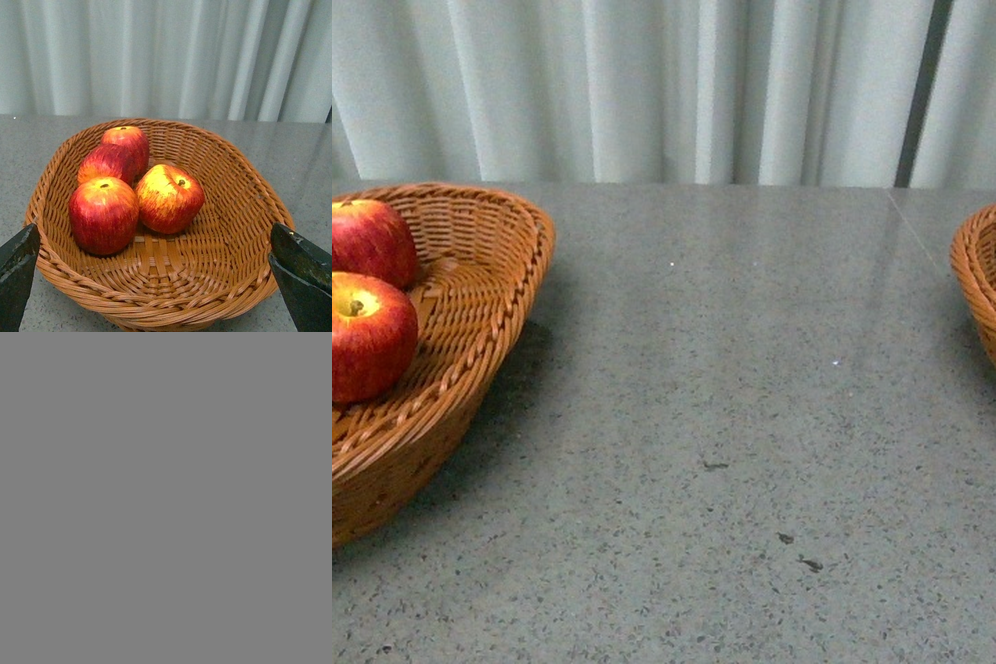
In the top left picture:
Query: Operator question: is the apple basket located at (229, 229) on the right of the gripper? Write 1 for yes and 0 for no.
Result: 1
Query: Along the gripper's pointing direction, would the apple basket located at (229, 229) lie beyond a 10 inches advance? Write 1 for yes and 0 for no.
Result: 0
